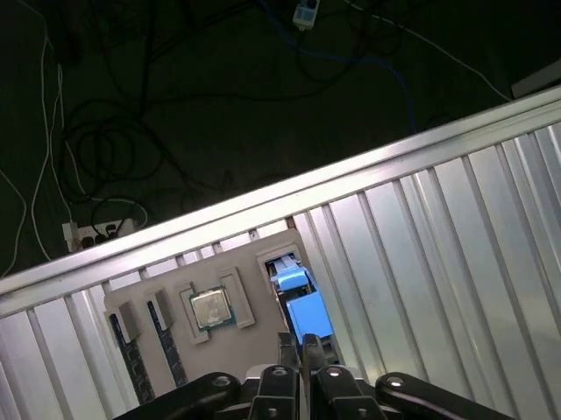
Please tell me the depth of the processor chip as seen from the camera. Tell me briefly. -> The processor chip sits about 13.2 in away.
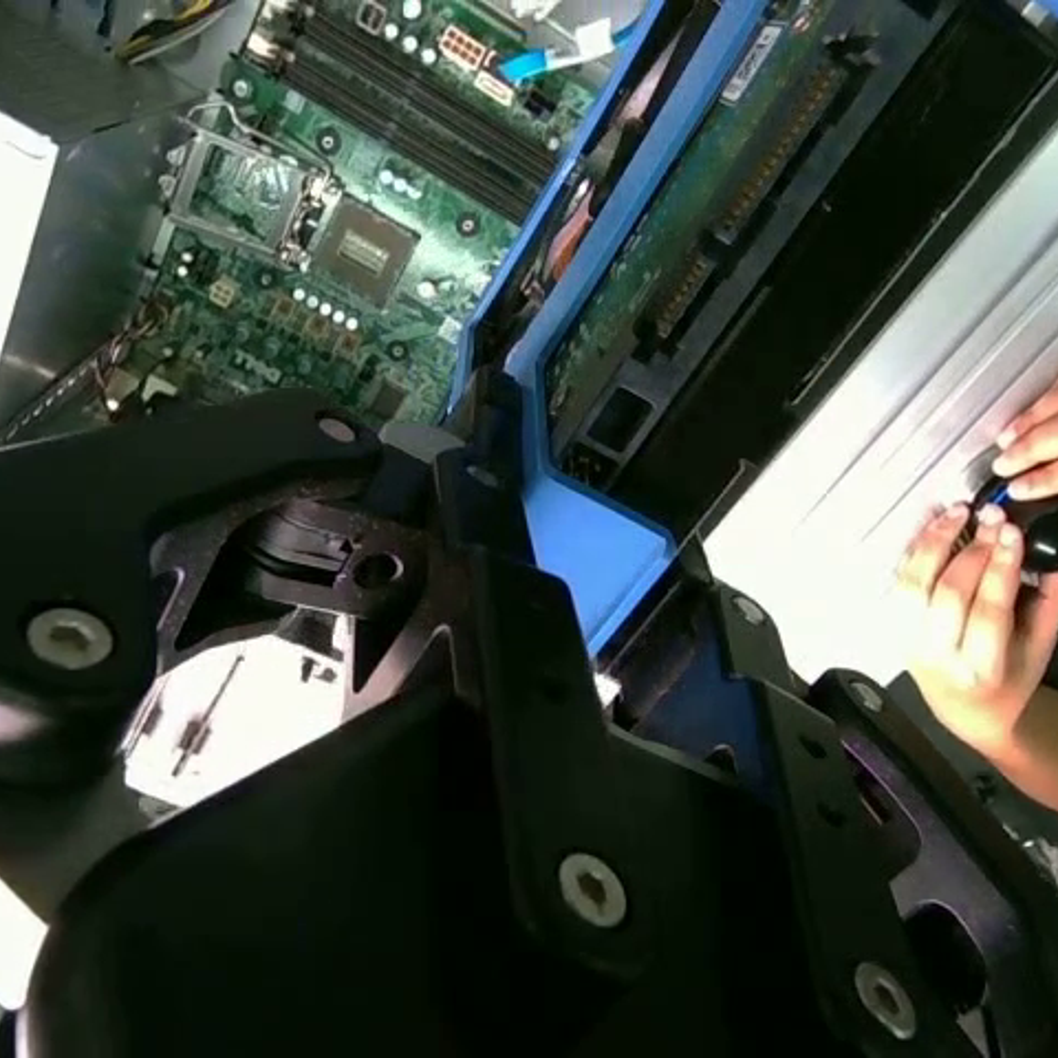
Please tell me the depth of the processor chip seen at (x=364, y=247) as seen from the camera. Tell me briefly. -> The processor chip seen at (x=364, y=247) sits about 16.8 in away.
